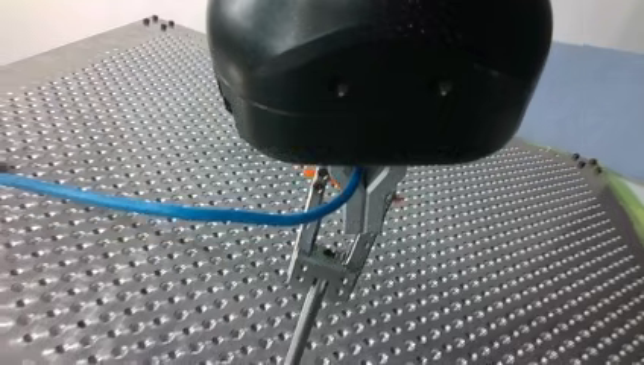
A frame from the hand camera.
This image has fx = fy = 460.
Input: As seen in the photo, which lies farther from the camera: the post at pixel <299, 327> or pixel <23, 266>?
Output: That would be pixel <23, 266>.
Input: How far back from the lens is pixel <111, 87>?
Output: Looks like 55.9 centimetres.
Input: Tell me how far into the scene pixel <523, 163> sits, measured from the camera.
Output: Roughly 71.1 centimetres from the viewpoint.
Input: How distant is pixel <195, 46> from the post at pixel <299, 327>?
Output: 63.5 centimetres
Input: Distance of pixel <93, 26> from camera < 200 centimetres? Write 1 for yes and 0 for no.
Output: 1
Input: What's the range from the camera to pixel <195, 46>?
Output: 75.3 centimetres, roughly.
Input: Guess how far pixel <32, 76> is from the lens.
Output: I'd say 52.9 centimetres.
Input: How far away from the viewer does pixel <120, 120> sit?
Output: The depth is 50.0 centimetres.
